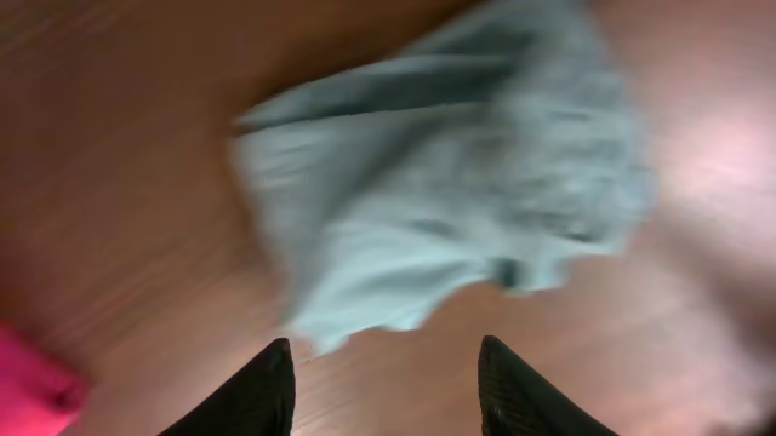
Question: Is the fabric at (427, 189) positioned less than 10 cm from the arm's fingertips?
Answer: No

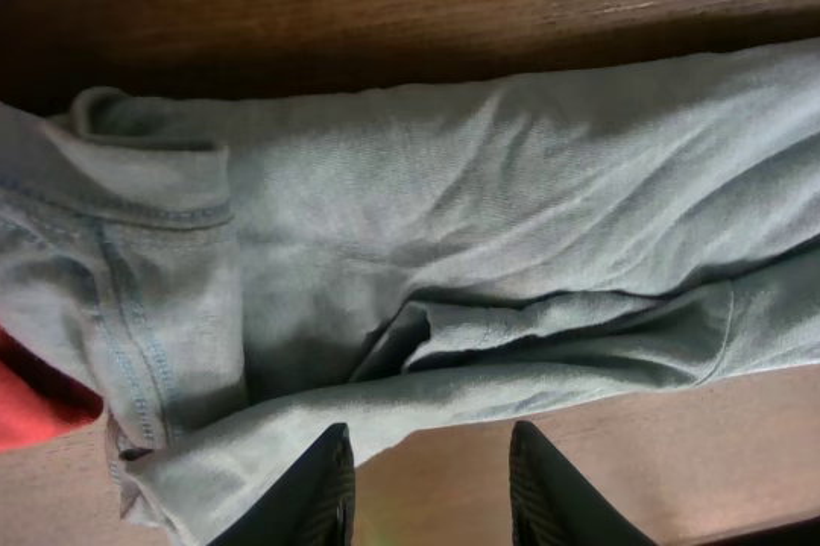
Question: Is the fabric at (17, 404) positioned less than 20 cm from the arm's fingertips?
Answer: Yes

